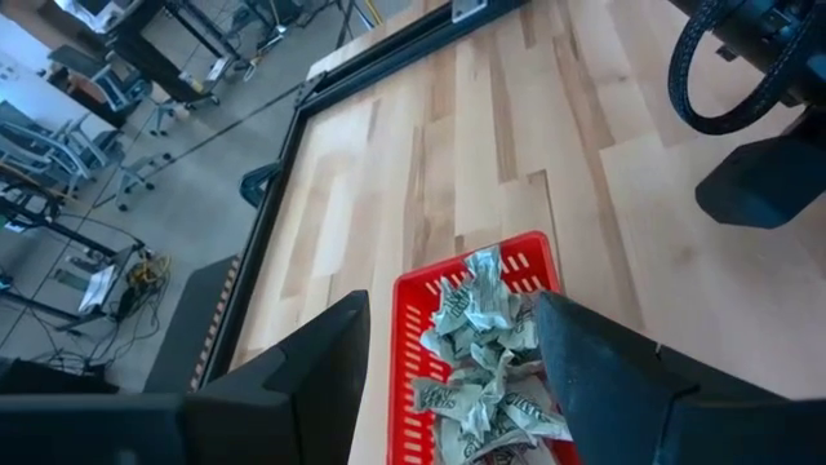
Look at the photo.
How far ahead of the fingertips, in the direction they point, is the stray packet at (525, 402)? Give it in centimeters. Number only.

8.4

How far ahead of the fingertips, in the direction they point, is the red basket at (529, 271)? Give it in centimeters. Number only.

15.9

How do I reposition the tool tip sideways and up or down so it's aimed at the stray packet at (525, 402)? Give it in centimeters. Number only. Count right and up as positive.

+4.8, -10.5

How far to the left or right of where the gripper is pointing is the red basket at (529, 271)? Give it in centimeters. Number only. Use signs: + is right.

+6.5

